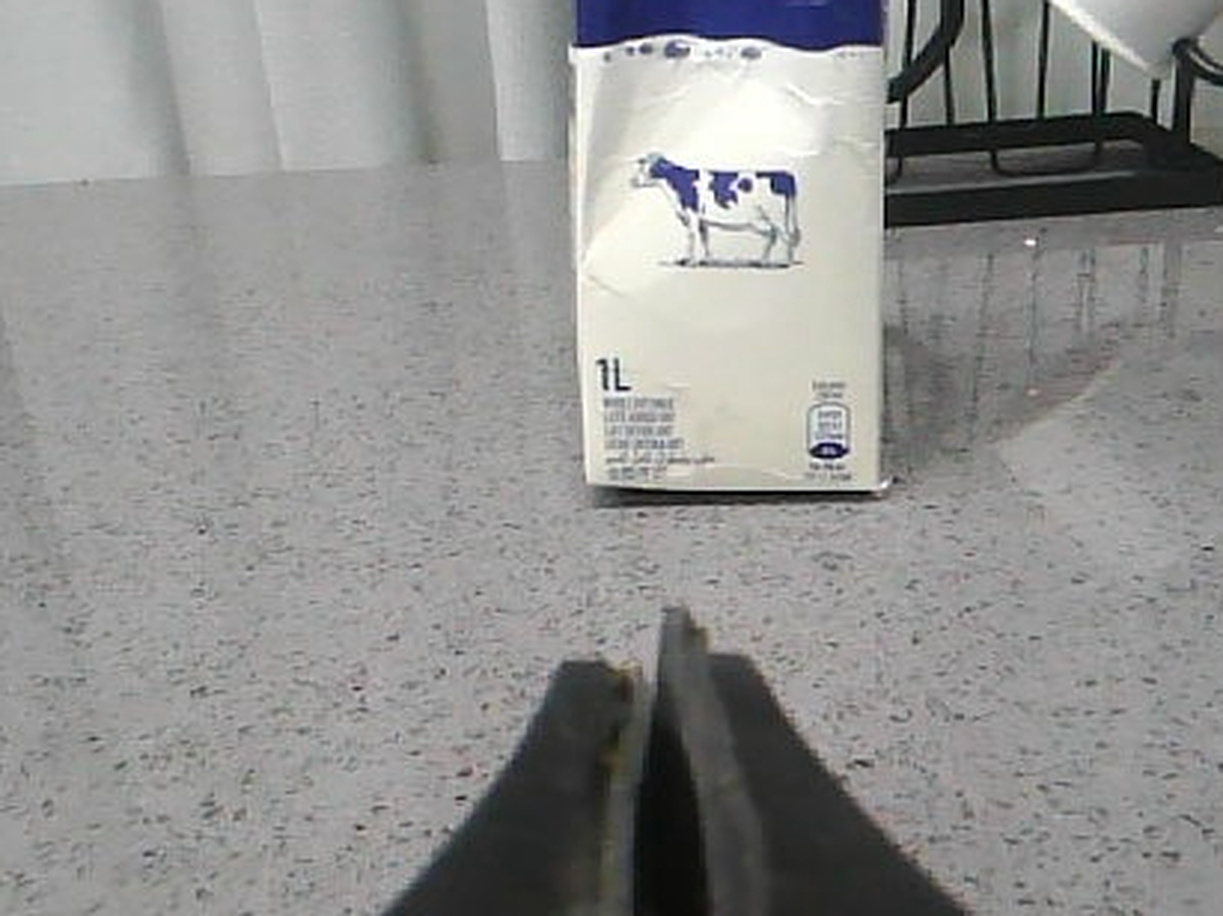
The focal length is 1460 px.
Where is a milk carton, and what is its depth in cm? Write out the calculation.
Location: (724, 57)
Edge pixels: (572, 132), (882, 132)
Span in the image = 882 - 572 = 310 px
Real span: about 7.0 cm
Distance from the camera = focal length * real span / span in the image = 1460 * 7.0 / 310 = 33.0 cm
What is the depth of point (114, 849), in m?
0.260
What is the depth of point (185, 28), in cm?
78.6
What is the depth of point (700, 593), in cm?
32.9
